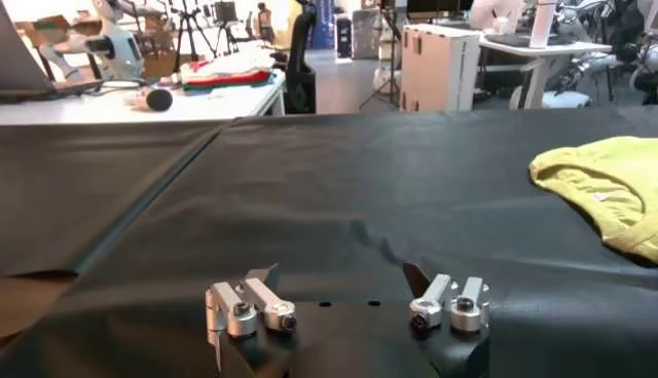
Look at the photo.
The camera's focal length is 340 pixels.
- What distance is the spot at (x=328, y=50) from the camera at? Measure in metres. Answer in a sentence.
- The z-distance from the camera to the spot at (x=328, y=50) is 6.660 m.
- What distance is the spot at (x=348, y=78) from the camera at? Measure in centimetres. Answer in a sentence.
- The estimated depth of the spot at (x=348, y=78) from the camera is 484.5 cm.
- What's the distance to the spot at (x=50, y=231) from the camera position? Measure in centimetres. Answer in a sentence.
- The camera is separated from the spot at (x=50, y=231) by 42.6 cm.
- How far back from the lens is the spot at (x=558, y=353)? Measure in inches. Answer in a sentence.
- Looking through the camera, the spot at (x=558, y=353) is about 9.9 in away.
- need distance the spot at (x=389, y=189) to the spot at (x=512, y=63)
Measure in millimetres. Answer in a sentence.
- The direct distance between the spot at (x=389, y=189) and the spot at (x=512, y=63) works out to 3987 mm.
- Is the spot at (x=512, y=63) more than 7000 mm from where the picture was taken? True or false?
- False
